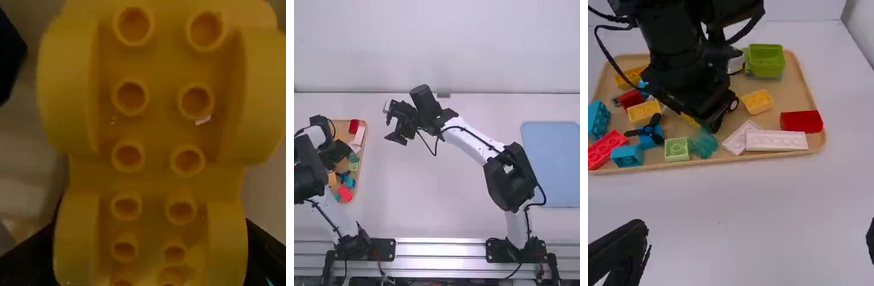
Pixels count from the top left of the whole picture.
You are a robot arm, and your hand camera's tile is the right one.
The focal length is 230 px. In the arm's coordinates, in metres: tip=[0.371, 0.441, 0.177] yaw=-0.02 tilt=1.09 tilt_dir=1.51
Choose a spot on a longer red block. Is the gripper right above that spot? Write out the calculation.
Longer red block: at (602, 149)
Going straight down, the gripper lands at: (746, 285)
Error right in the image ~ -0.216 m
Error up in the image ~ 0.169 m
Image right, in the arm's axes = (cos(yaw), sin(yaw)) = (cos(-0.02), sin(-0.02)) = (1.000, -0.020)
Image up, in the arm's axes = (-sin(yaw), cos(yaw)) = (0.020, 1.000)
Move = error right * image right + error up * image up = -0.216 * (1.000, -0.020) + 0.169 * (0.020, 1.000) = (-0.213, 0.173) m
Target = tip + move = (0.371, 0.441) + (-0.213, 0.173) = (0.158, 0.614) m
Length of the move = sqrt((-0.213)**2 + 0.173**2) = 0.274 m
Lined up (within 0.02 m)? 0.274 >= 0.02, so no
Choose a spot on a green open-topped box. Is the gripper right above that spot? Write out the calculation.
Green open-topped box: at (767, 61)
Going straight down, the gripper lands at: (746, 285)
Error right in the image ~ 0.030 m
Error up in the image ~ 0.380 m
Image right, in the arm's axes = (cos(yaw), sin(yaw)) = (cos(-0.02), sin(-0.02)) = (1.000, -0.020)
Image up, in the arm's axes = (-sin(yaw), cos(yaw)) = (0.020, 1.000)
Move = error right * image right + error up * image up = 0.030 * (1.000, -0.020) + 0.380 * (0.020, 1.000) = (0.038, 0.379) m
Target = tip + move = (0.371, 0.441) + (0.038, 0.379) = (0.409, 0.820) m
Length of the move = sqrt(0.038**2 + 0.379**2) = 0.381 m
Lined up (within 0.02 m)? 0.381 >= 0.02, so no
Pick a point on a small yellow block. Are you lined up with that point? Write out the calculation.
Small yellow block: at (757, 101)
Going straight down, the gripper lands at: (746, 285)
Error right in the image ~ 0.012 m
Error up in the image ~ 0.268 m
Image right, in the arm's axes = (cos(yaw), sin(yaw)) = (cos(-0.02), sin(-0.02)) = (1.000, -0.020)
Image up, in the arm's axes = (-sin(yaw), cos(yaw)) = (0.020, 1.000)
Move = error right * image right + error up * image up = 0.012 * (1.000, -0.020) + 0.268 * (0.020, 1.000) = (0.017, 0.268) m
Target = tip + move = (0.371, 0.441) + (0.017, 0.268) = (0.388, 0.709) m
Length of the move = sqrt(0.017**2 + 0.268**2) = 0.269 m
Lined up (within 0.02 m)? 0.269 >= 0.02, so no
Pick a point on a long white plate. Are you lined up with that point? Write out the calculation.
Long white plate: at (777, 140)
Going straight down, the gripper lands at: (746, 285)
Error right in the image ~ 0.041 m
Error up in the image ~ 0.191 m
Image right, in the arm's axes = (cos(yaw), sin(yaw)) = (cos(-0.02), sin(-0.02)) = (1.000, -0.020)
Image up, in the arm's axes = (-sin(yaw), cos(yaw)) = (0.020, 1.000)
Move = error right * image right + error up * image up = 0.041 * (1.000, -0.020) + 0.191 * (0.020, 1.000) = (0.045, 0.190) m
Target = tip + move = (0.371, 0.441) + (0.045, 0.190) = (0.416, 0.631) m
Length of the move = sqrt(0.045**2 + 0.190**2) = 0.195 m
Lined up (within 0.02 m)? 0.195 >= 0.02, so no
